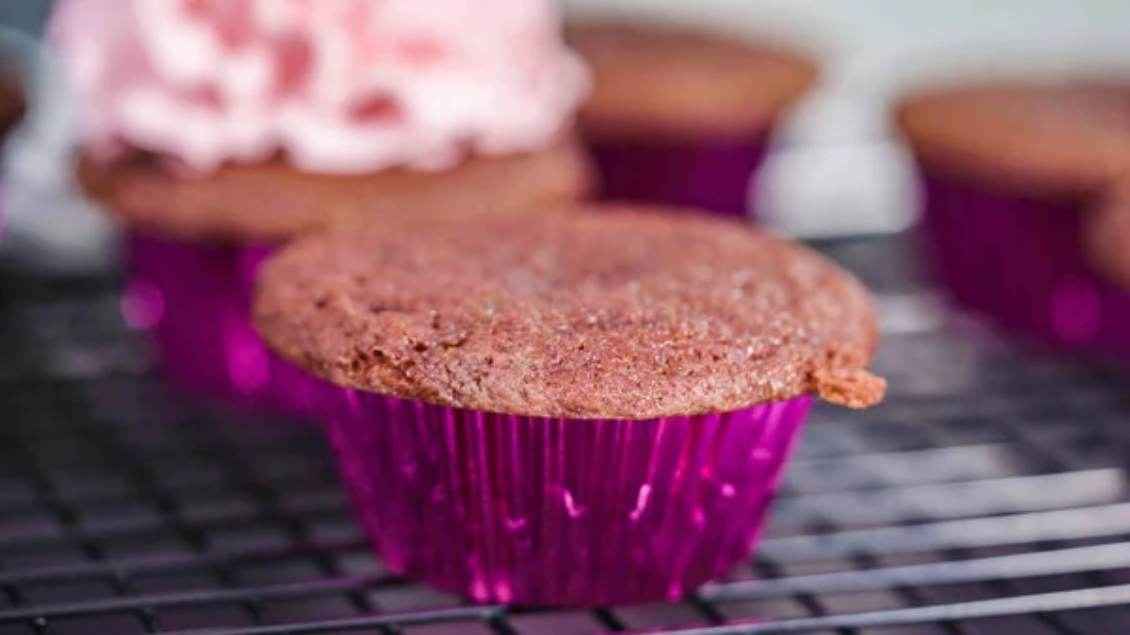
What's the real length of the cupcake at (565, 389), longest dimension in mm? Answer: 84 mm
Along the viewing direction, how far away is the cupcake at (565, 389) in mm? Answer: 288 mm
Need the chocolate cupcake top at (571, 315)'s length. I need it in mm. Answer: 84 mm
